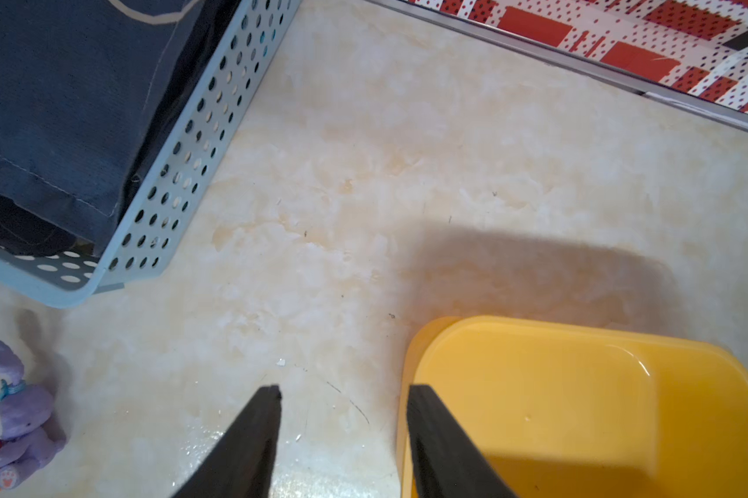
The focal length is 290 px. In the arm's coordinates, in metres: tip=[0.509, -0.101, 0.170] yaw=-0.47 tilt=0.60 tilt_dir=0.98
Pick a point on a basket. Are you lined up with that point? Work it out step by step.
Basket: pixel (62, 278)
Where the gripper would land, going straight down: (327, 323)
Gap right in the image ≈ -0.152 m
Gap up in the image ≈ 0.036 m
Image right, in the arm's axes = (cos(yaw), sin(yaw)) = (cos(-0.47), sin(-0.47)) = (0.892, -0.453)
Image up, in the arm's axes = (-sin(yaw), cos(yaw)) = (0.453, 0.892)
Move = gap right * image right + gap up * image up = -0.152 * (0.892, -0.453) + 0.036 * (0.453, 0.892) = (-0.119, 0.101) m
New position = tip + move = (0.509, -0.101) + (-0.119, 0.101) = (0.390, 0.000) m
Length of the move = sqrt((-0.119)^2 + 0.101^2) = 0.156 m
Lined up (within 0.02 m)? 0.156 >= 0.02, so no
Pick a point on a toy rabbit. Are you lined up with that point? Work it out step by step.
Toy rabbit: pixel (15, 450)
Where the gripper would land, going straight down: (327, 323)
Gap right in the image ≈ -0.208 m
Gap up in the image ≈ -0.070 m
Image right, in the arm's axes = (cos(yaw), sin(yaw)) = (cos(-0.47), sin(-0.47)) = (0.892, -0.453)
Image up, in the arm's axes = (-sin(yaw), cos(yaw)) = (0.453, 0.892)
Move = gap right * image right + gap up * image up = -0.208 * (0.892, -0.453) + (-0.070) * (0.453, 0.892) = (-0.217, 0.032) m
New position = tip + move = (0.509, -0.101) + (-0.217, 0.032) = (0.292, -0.069) m
Length of the move = sqrt((-0.217)^2 + 0.032^2) = 0.219 m
Lined up (within 0.02 m)? 0.219 >= 0.02, so no
